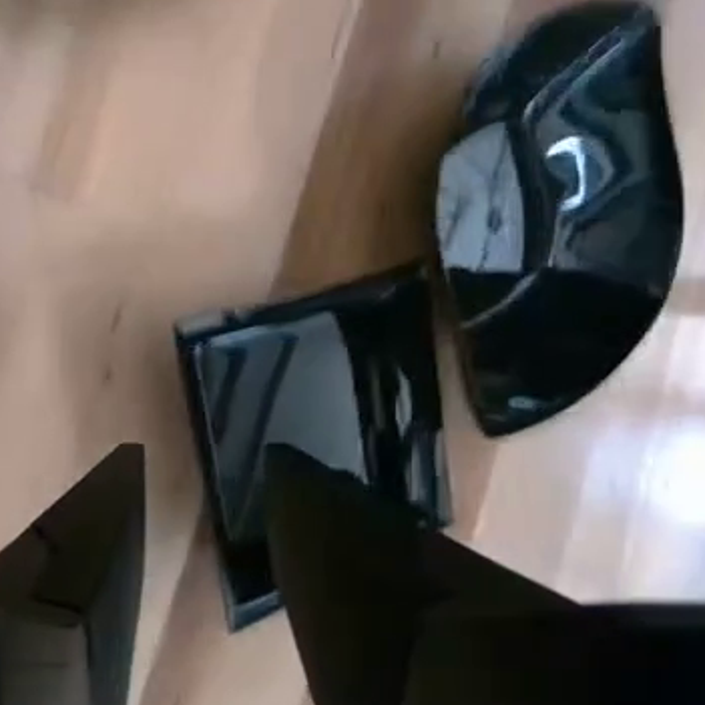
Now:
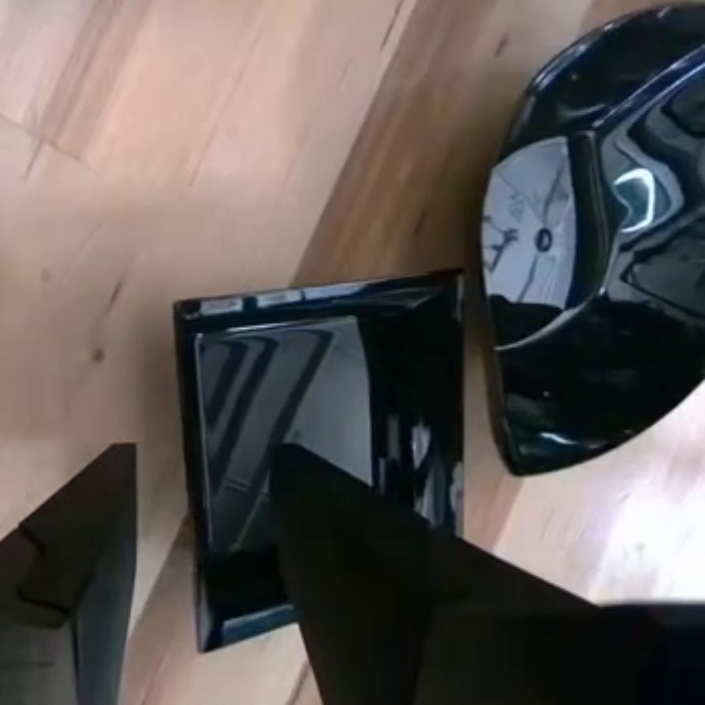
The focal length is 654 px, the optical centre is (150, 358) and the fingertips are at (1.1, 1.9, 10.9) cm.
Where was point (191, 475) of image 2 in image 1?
[205, 472]
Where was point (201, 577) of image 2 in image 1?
[222, 560]
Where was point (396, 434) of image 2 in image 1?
[381, 414]
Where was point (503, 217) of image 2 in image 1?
[454, 206]
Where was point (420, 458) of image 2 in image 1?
[404, 433]
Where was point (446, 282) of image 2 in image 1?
[410, 274]
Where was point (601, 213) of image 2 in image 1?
[542, 189]
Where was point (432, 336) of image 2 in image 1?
[404, 321]
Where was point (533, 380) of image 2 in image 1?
[497, 350]
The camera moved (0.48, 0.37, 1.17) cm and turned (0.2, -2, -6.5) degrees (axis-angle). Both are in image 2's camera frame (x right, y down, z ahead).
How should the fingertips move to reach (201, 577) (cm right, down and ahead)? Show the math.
In image 1: (222, 560)
Lens distortion: small
Corrected for the turn = (222, 560) rotated by (-0.2, 2, 6.5) degrees = (222, 571)
Shift in x = 222 - 201 = 21 px
Pixels from centre = 222 - 150 = 72 px
Depth = (focal length * move right - pixels from centre * move ahead) / shift = (654 * 0.48 - 72 * 1.17) / 21 = (313.92 - 84.24) / 21 = 229.68 / 21 = 10.9 cm
Right of the camera = (x - centre x) * depth / focal length = (201 - 150) * 10.9 / 654 = 0.8 cm
Down from the camera = (y - centre y) * depth / focal length = (577 - 358) * 10.9 / 654 = 3.6 cm
Offset = (right, down, depth) - fingertips = (0.8, 3.6, 10.9) - (1.1, 1.9, 10.9) = (-0.3, 1.7, 0.0) cm
Between the fingers? maybe
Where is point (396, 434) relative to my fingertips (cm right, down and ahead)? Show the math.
In image 1: (381, 414)
Lens distortion: small, but the parallax is too slight for a reliable depth
Depth by eye ≈ 12.8 cm
Right of the camera = (x - centre x) * depth / focal length = (396 - 150) * 12.8 / 654 = 4.8 cm
Down from the camera = (y - centre y) * depth / focal length = (434 - 358) * 12.8 / 654 = 1.5 cm
Offset = (right, down, depth) - fingertips = (4.8, 1.5, 12.8) - (1.1, 1.9, 10.9) = (3.7, -0.4, 1.9) cm
Between the fingers? no
